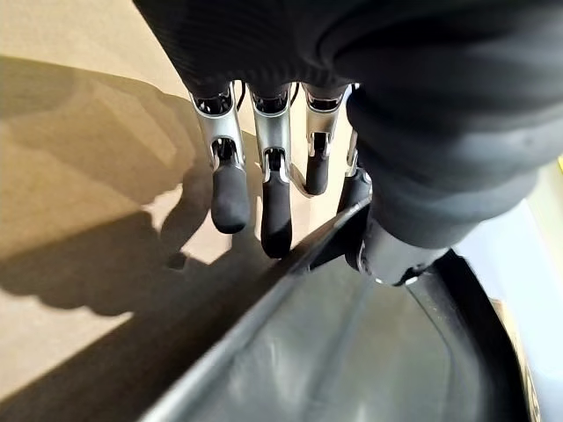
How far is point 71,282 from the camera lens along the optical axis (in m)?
0.10

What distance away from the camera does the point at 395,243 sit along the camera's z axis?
0.330ft

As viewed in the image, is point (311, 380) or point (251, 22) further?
point (311, 380)

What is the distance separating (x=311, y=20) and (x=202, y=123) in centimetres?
6.6

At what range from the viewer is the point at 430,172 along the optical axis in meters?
0.07

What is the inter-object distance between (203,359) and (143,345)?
0.076ft

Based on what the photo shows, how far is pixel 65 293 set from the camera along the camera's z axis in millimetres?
94

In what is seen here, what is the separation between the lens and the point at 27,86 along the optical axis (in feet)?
0.33

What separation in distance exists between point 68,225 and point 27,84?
0.05 metres

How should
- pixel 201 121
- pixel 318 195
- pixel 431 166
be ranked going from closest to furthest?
pixel 431 166
pixel 201 121
pixel 318 195

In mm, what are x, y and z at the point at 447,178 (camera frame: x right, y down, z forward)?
(37, -11, 65)

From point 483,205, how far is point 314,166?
121 mm

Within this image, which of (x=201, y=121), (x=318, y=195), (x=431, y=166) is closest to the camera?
(x=431, y=166)

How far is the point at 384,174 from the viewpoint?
76 mm

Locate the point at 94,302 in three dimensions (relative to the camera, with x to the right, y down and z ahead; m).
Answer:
(-0.070, 0.028, 0.099)

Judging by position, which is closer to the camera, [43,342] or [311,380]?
[43,342]

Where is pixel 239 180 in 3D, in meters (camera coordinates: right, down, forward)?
(-0.021, -0.020, 0.118)

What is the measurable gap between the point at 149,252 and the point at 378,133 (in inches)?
3.96

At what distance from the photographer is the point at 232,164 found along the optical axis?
0.12 m

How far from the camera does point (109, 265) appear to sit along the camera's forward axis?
106mm

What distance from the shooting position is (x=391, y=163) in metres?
0.07

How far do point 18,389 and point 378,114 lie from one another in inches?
5.04
